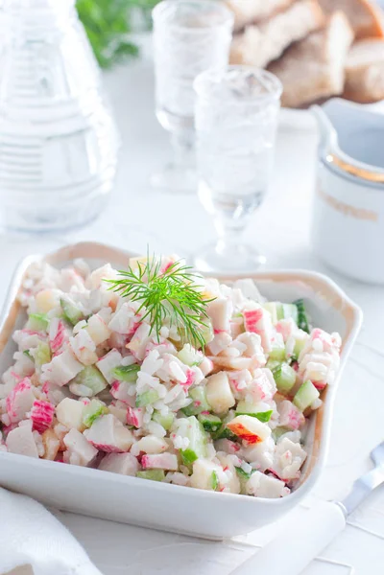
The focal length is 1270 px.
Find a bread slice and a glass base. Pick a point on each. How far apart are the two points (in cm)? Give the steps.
Bread slice: pixel (315, 63), depth ≈ 76.4 cm
Glass base: pixel (228, 259), depth ≈ 68.3 cm
Offset across the image ≈ 13.1 cm
Depth offset = 76.4 - 68.3 = 8.1 cm
Total distance = √(offset across the image² + depth offset²) = √(13.1² + 8.1²) = 15.4 cm
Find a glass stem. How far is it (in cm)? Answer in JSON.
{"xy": [183, 149], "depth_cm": 75.0}
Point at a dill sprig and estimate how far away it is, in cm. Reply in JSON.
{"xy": [166, 297], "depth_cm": 52.9}
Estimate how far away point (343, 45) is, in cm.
78.5
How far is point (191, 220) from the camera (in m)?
0.72
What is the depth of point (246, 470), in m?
0.51
